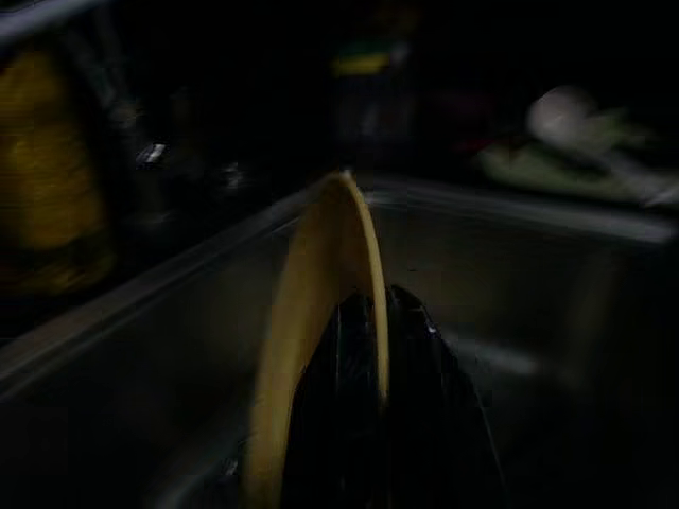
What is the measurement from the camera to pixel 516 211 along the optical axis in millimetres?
473

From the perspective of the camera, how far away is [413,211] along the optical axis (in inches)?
20.43

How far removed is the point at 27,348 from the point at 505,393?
1.472 feet

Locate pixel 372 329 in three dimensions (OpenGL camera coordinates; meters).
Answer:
(0.006, -0.015, -0.082)

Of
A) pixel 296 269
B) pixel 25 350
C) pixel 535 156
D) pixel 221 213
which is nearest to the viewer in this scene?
pixel 296 269

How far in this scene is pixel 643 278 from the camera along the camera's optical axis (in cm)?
40.8

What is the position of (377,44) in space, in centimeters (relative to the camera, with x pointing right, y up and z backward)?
(5.3, 31.6, -65.9)

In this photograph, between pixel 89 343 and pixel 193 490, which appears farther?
pixel 193 490

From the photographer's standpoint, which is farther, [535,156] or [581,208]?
[535,156]

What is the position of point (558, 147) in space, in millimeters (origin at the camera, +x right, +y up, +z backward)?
(278, 132, -552)

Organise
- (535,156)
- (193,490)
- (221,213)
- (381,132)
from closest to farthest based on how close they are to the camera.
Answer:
(193,490), (221,213), (535,156), (381,132)

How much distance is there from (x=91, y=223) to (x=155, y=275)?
65 millimetres

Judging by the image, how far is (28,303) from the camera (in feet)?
1.02

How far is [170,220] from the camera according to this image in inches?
16.30

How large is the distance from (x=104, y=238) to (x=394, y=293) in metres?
0.31

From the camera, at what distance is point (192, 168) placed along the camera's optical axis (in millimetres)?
377

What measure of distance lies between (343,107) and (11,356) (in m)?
0.50

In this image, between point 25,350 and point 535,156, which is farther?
point 535,156

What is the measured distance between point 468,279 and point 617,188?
181 mm

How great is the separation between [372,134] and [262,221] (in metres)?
0.29

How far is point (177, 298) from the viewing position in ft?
1.22

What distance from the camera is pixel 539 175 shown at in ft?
1.61

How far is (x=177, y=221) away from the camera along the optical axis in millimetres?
417
